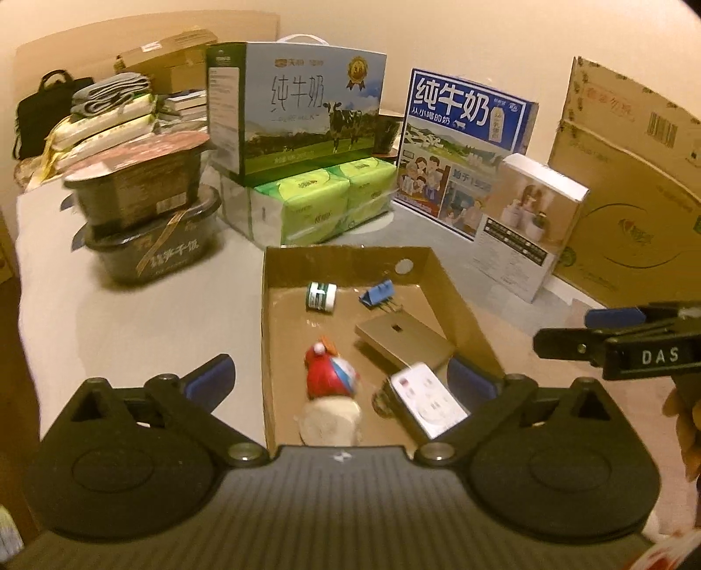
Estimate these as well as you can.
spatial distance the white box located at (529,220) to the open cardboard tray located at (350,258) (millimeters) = 259
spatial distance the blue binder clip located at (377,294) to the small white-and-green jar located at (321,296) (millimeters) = 70
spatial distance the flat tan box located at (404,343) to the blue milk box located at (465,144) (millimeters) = 369
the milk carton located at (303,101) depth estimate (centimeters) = 40.2
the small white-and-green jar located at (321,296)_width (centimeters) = 3.3
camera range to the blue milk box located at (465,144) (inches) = 19.4
